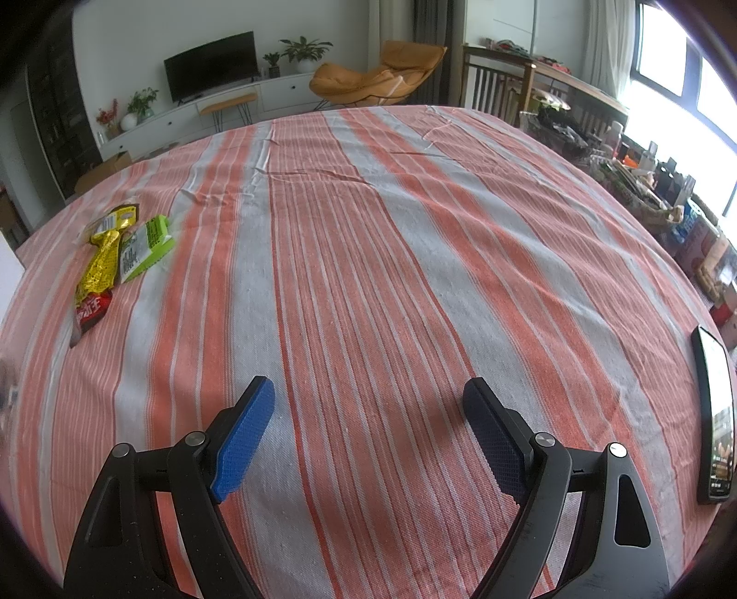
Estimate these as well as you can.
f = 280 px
<question>please estimate depth for the point at [427, 150]
A. 2.6 in
B. 11.0 in
C. 5.3 in
D. 22.8 in</question>
<answer>B. 11.0 in</answer>
<question>Okay, how far behind the point at [423, 355] does the point at [342, 196] sit?
A. 5.4 in
B. 3.3 in
C. 8.9 in</question>
<answer>B. 3.3 in</answer>
<question>What margin of depth does the point at [278, 229] have over the point at [343, 360]?
A. 1.2 in
B. 2.4 in</question>
<answer>B. 2.4 in</answer>
<question>Where along the depth axis is the point at [294, 306], counting from the camera?
A. 5.9 in
B. 2.8 in
C. 26.3 in
D. 12.4 in</question>
<answer>A. 5.9 in</answer>
<question>distance camera the point at [539, 133]
A. 43.2 in
B. 19.8 in</question>
<answer>B. 19.8 in</answer>
